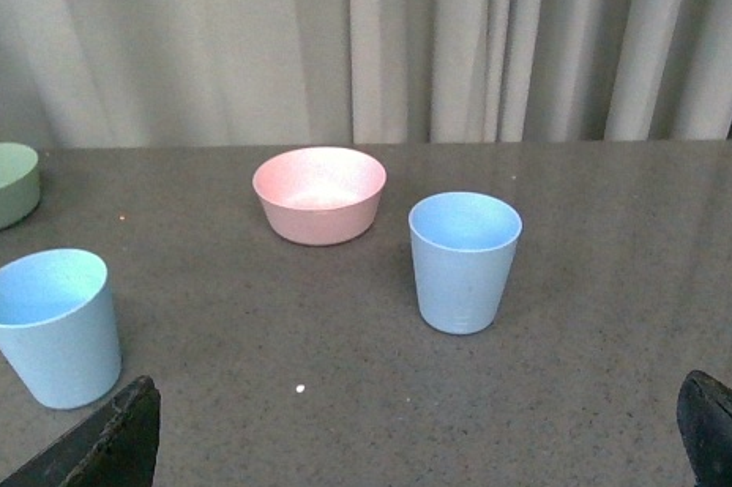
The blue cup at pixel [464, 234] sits 0.384 metres from the gripper's fingertips.
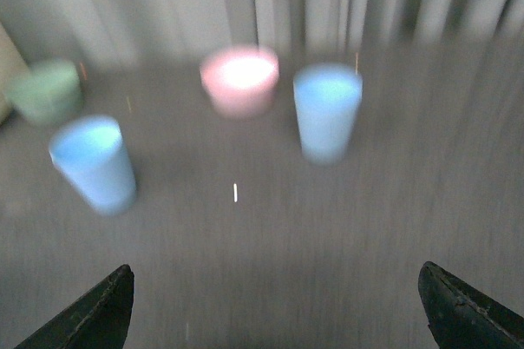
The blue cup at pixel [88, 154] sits 0.364 metres from the gripper's fingertips.
